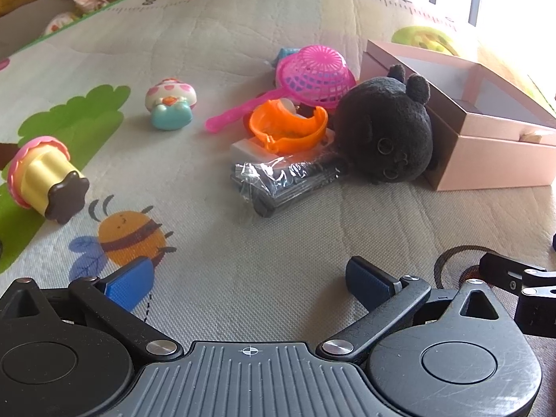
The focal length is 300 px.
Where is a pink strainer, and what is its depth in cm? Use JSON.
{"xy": [311, 76], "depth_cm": 25.2}
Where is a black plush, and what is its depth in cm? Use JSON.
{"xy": [384, 135], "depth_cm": 16.6}
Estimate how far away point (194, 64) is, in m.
0.364
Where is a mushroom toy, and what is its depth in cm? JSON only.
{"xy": [170, 108], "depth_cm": 25.0}
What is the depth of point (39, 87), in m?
0.338
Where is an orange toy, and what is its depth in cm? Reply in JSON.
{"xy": [288, 123], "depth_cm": 21.4}
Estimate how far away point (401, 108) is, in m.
0.163
